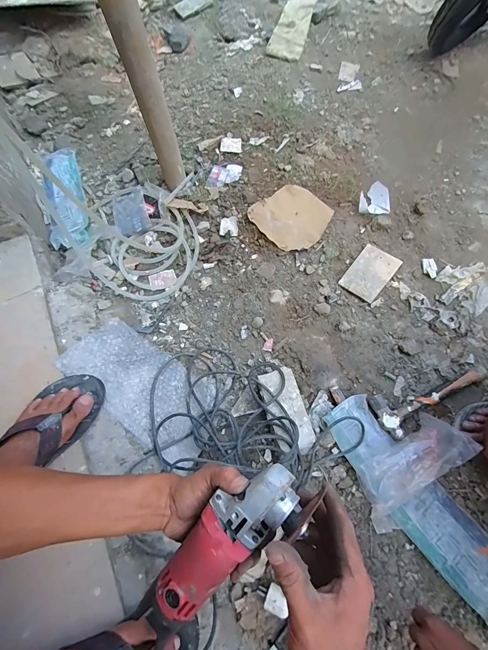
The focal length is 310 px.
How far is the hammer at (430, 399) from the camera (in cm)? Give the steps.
Opposite edges: (368, 405), (485, 375)
Physical span parallel to the image plane ~ 25.9 cm
Apparent span = sqrt((485 - 368)**2 + (405 - 375)**2) = 121 px
Depth = focal length * physical span / apparent span = 310 * 25.9 / 121 = 66.4 cm
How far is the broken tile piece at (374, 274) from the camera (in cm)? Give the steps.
Opposite edges: (385, 252), (353, 294)
Physical span parallel to the image plane ~ 13.7 cm
Apparent span = sqrt((385 - 353)**2 + (294 - 252)**2) = 53 px
Depth = focal length * physical span / apparent span = 310 * 13.7 / 53 = 80.1 cm
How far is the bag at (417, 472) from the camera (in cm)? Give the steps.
Opposite edges: (373, 526), (484, 424)
Physical span parallel to the image plane ~ 28.7 cm
Apparent span = sqrt((484 - 373)**2 + (526 - 424)**2) = 151 px
Depth = focal length * physical span / apparent span = 310 * 28.7 / 151 = 58.9 cm
